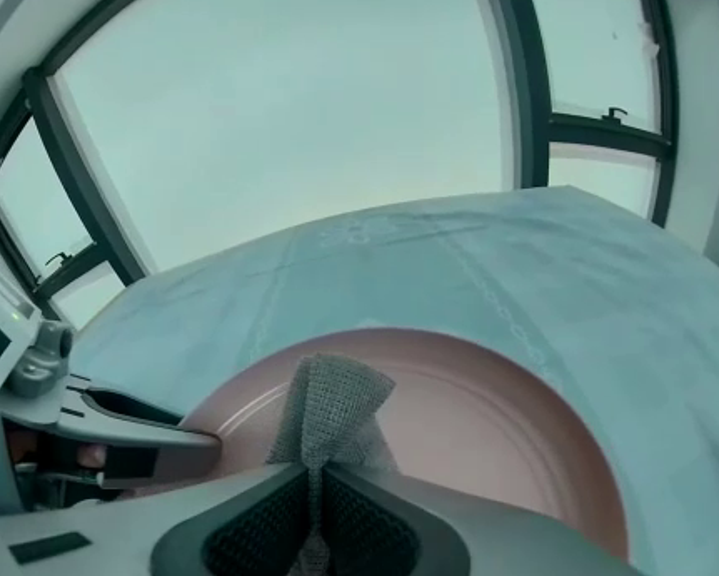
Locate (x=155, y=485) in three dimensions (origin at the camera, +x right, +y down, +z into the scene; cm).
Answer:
(-10.7, 10.2, 8.0)

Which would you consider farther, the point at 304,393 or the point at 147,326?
the point at 147,326

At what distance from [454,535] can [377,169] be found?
0.97 metres

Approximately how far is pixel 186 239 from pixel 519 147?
1.34 metres

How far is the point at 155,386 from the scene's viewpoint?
21.1cm

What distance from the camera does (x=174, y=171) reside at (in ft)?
2.57

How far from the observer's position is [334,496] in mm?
77

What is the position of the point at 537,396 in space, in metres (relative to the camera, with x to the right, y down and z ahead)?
(0.105, 0.056, 0.124)

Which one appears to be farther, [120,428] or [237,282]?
[237,282]

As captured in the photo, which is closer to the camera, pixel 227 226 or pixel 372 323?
pixel 372 323

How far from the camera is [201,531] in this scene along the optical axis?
1.37 inches

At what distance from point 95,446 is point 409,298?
0.919 ft

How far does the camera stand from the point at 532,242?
1.119ft

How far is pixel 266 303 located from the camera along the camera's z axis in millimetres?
322

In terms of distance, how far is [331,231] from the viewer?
0.53 metres

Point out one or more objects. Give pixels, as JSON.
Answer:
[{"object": "grey mesh cloth", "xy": [332, 401]}]

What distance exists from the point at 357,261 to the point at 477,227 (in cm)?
20.9

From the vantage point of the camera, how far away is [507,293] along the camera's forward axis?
10.01 inches
